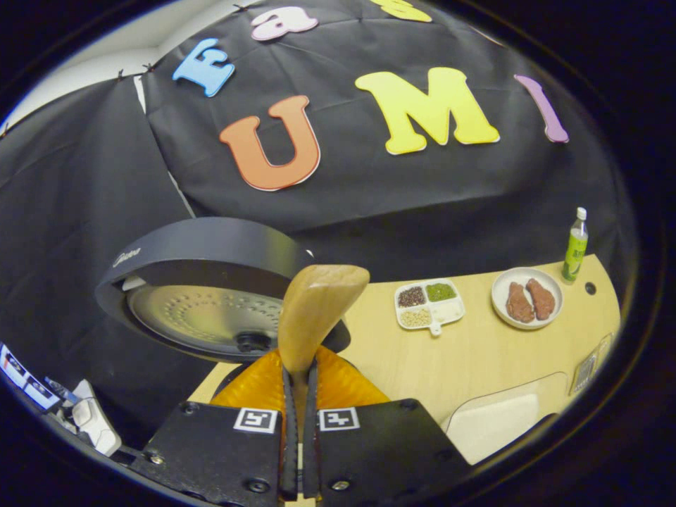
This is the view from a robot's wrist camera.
the divided tray at pixel column 429, row 304 ↔ the wooden spoon at pixel column 317, row 310 distance - 18.6 in
range to the spot at pixel column 158, row 386 - 20.5 in
the wooden spoon at pixel column 317, row 310 z-depth - 3.5 in
the spot at pixel column 481, row 218 camera depth - 22.3 in
farther-by the spot at pixel column 242, row 208 vs the spot at pixel column 358, row 348 - 7.0 in
the spot at pixel column 462, row 311 camera range - 17.3 in
the spot at pixel column 481, row 218 ↔ the spot at pixel column 191, row 117 distance - 36.2 in
